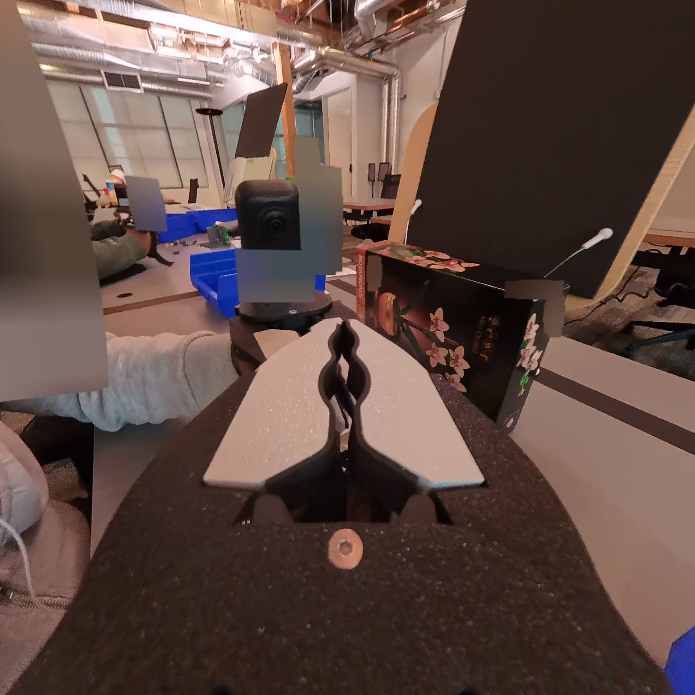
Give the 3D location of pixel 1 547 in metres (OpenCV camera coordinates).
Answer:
(-0.284, 0.165, 0.240)

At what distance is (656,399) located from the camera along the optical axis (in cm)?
41.9

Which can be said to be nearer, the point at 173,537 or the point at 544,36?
the point at 173,537

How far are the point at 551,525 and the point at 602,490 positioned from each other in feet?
1.14

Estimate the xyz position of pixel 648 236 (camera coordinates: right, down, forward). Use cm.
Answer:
(122.1, -44.9, 118.5)

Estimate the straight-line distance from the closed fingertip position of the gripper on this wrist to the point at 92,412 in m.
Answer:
0.36

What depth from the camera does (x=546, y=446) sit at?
349 mm

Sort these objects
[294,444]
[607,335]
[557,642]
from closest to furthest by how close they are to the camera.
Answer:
[557,642] → [294,444] → [607,335]

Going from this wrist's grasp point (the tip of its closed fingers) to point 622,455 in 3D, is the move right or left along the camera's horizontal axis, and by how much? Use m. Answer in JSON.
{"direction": "right", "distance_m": 0.319}

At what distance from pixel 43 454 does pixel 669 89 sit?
0.82 meters

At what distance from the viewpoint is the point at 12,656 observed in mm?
219

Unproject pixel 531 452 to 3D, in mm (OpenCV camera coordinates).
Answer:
(215, 123, 342)

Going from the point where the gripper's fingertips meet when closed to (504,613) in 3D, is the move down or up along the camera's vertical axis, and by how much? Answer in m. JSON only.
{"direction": "down", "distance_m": 0.049}

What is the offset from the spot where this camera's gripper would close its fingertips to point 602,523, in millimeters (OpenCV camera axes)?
(239, 175, 129)

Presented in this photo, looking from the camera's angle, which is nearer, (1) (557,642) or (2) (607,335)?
(1) (557,642)

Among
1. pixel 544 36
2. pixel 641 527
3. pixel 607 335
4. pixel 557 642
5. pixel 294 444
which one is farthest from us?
pixel 607 335

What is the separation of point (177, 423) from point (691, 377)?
7.698 feet

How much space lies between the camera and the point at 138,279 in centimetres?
90.2

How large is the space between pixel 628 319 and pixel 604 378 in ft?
7.99

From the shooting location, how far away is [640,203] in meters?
0.28

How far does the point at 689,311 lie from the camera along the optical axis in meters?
2.27

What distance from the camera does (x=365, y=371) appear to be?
9.5 cm

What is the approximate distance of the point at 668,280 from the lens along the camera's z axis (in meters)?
1.40

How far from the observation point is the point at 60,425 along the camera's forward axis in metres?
0.43

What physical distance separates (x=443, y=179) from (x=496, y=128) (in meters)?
0.08

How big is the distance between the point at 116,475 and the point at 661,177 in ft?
2.02

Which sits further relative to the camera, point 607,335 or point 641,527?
point 607,335
